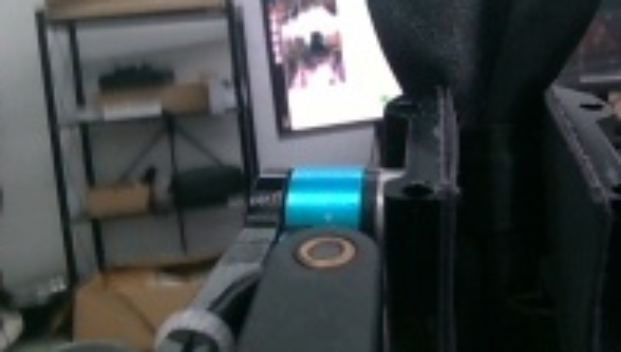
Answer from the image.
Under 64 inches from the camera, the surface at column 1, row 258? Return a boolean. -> False
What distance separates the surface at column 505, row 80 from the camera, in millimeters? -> 104 millimeters
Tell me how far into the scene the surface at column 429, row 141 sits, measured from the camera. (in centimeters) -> 9.1 centimeters
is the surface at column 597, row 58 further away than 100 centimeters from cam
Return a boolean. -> True
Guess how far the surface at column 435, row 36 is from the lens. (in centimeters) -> 10.9 centimeters
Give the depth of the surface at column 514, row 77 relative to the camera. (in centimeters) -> 10.3 centimeters
